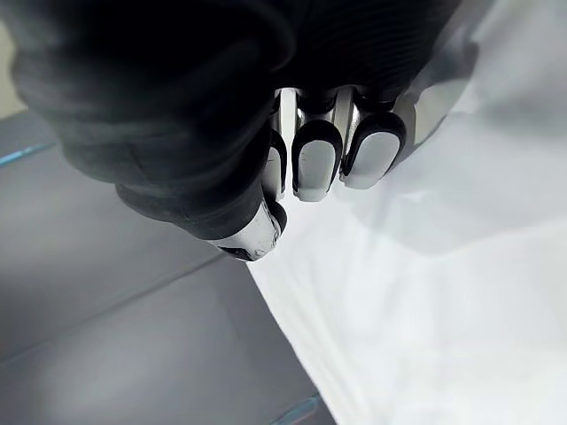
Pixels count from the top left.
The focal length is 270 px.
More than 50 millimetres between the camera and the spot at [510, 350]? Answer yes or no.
yes

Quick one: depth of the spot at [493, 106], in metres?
Close to 0.098 metres.

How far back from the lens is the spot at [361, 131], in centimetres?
Approximately 10.6 centimetres.

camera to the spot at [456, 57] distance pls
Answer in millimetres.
Around 98 millimetres.

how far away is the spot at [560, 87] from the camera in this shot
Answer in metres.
0.081 metres from the camera.

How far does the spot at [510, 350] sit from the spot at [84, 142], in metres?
Best guess: 0.171 metres.

